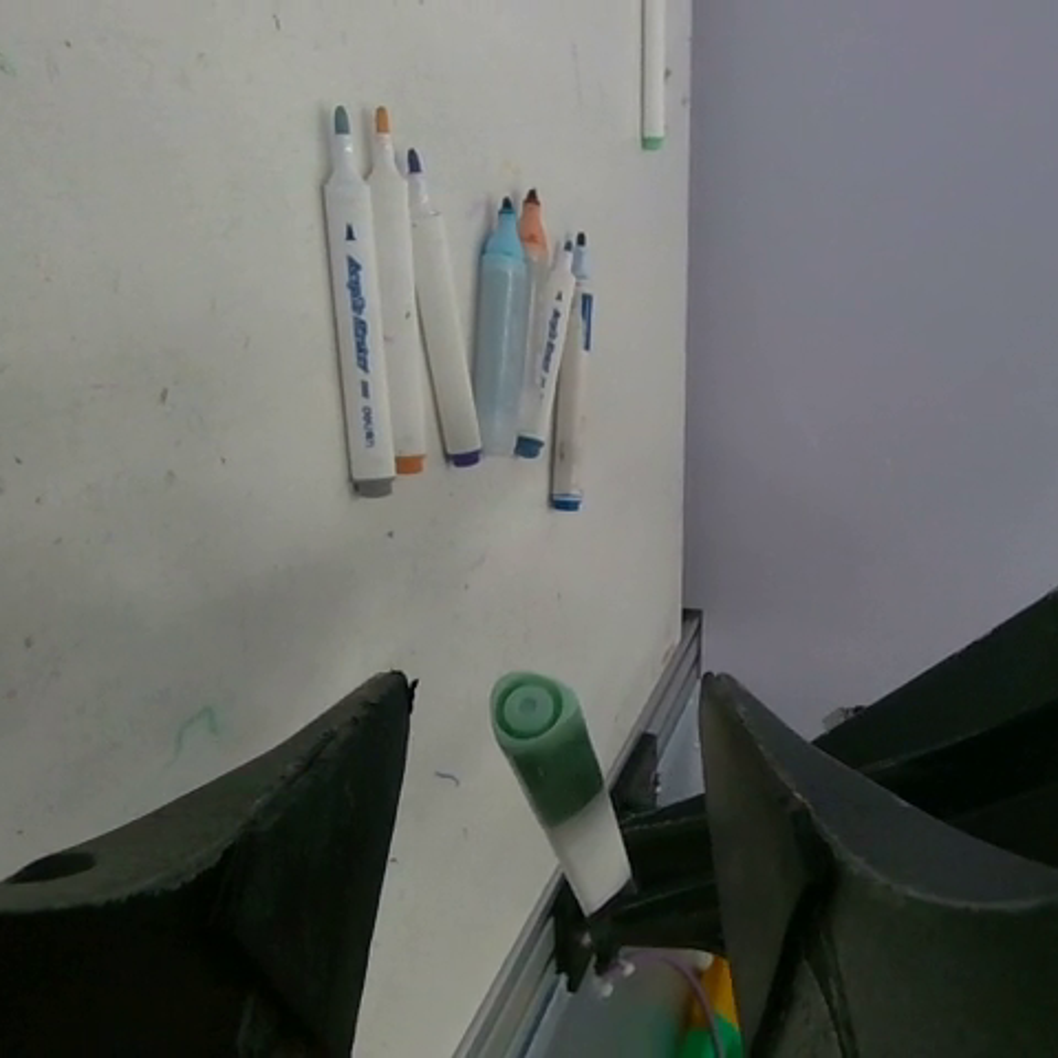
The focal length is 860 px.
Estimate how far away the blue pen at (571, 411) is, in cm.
42.8
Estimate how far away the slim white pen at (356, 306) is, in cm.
24.4
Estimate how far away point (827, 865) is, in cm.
7.3
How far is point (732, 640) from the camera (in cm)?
83.6
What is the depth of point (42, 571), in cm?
16.8
